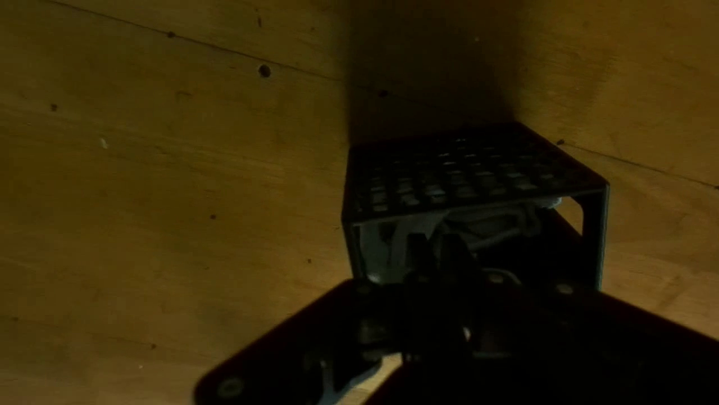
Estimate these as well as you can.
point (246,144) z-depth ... 13.2 inches.
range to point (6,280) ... 15.4 inches.
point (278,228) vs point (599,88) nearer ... Point (599,88).
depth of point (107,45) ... 11.9 inches.
